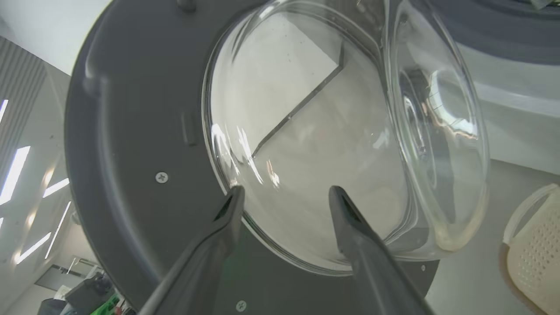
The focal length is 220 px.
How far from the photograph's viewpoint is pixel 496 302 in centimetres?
40.4

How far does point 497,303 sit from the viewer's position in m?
0.40

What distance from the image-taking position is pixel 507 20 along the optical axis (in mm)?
245

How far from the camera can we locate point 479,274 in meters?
0.46

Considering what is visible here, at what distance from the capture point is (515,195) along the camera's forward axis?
474 mm

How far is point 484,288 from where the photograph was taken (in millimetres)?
433
